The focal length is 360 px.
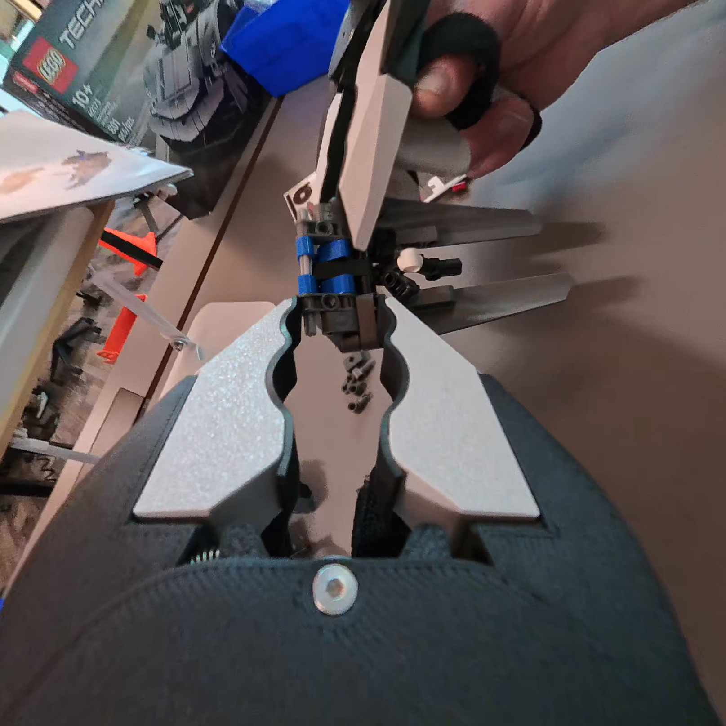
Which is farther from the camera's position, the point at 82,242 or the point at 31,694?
the point at 82,242

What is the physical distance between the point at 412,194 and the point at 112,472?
192 mm

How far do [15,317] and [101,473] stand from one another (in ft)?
0.748

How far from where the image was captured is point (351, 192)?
0.143 meters

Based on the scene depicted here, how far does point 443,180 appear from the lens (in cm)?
28.0

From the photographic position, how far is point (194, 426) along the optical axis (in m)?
0.077

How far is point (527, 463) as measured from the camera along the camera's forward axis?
0.075m

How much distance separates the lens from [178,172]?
0.285 metres

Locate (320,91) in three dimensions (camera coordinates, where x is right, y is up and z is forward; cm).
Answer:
(-6.1, 37.8, 47.1)

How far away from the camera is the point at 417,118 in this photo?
0.154 m

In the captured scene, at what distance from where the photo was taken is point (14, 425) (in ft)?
0.702

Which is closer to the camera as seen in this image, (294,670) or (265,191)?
(294,670)

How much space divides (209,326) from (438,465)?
398 mm

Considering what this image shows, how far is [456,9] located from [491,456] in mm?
190

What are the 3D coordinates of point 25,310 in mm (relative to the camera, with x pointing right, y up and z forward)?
(-220, 35, 217)

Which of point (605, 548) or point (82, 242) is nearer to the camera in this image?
point (605, 548)

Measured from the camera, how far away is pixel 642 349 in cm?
18.0
